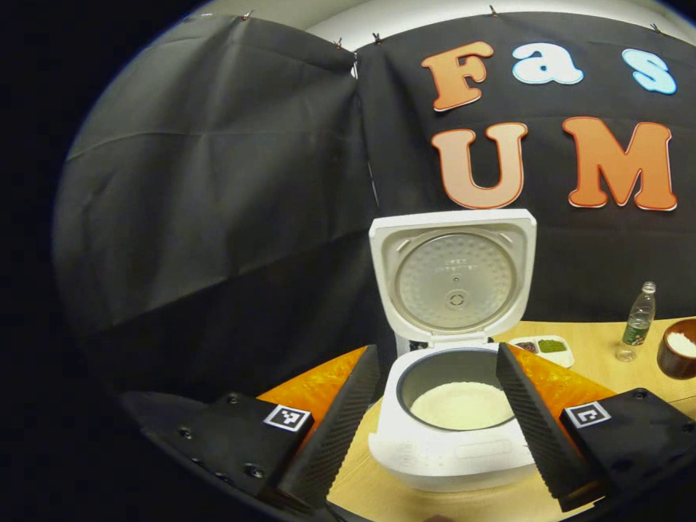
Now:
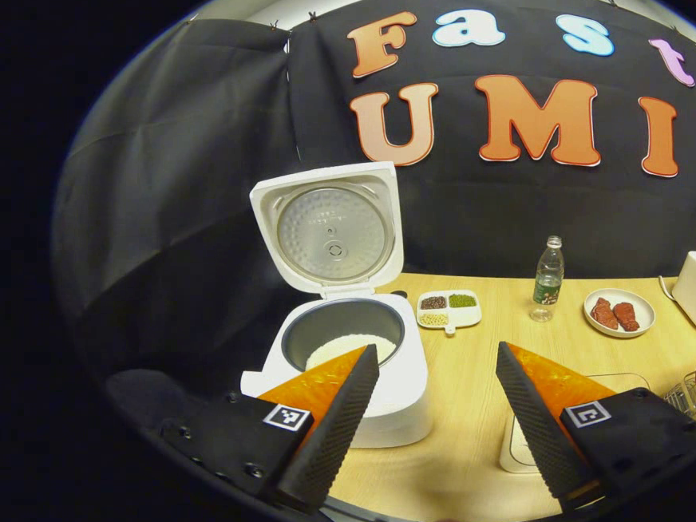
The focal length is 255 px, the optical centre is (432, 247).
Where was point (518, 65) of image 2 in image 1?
[600, 106]
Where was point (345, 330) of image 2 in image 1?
[451, 377]
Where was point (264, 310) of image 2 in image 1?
[331, 344]
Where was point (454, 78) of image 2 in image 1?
[541, 118]
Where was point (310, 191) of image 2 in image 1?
[442, 236]
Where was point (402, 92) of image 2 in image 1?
[490, 130]
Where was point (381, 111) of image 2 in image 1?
[467, 149]
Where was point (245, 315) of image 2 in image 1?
[312, 351]
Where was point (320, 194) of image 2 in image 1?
[453, 240]
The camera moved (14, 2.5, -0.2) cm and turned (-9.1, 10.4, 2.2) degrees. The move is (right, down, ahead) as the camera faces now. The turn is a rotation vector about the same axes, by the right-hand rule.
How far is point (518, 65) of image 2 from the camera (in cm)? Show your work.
In image 1: (600, 106)
Lens distortion: too large to triangulate
Depth ≈ 54.3 cm
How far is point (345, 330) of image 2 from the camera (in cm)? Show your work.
In image 1: (451, 377)
Lens distortion: too large to triangulate
Depth ≈ 49.0 cm
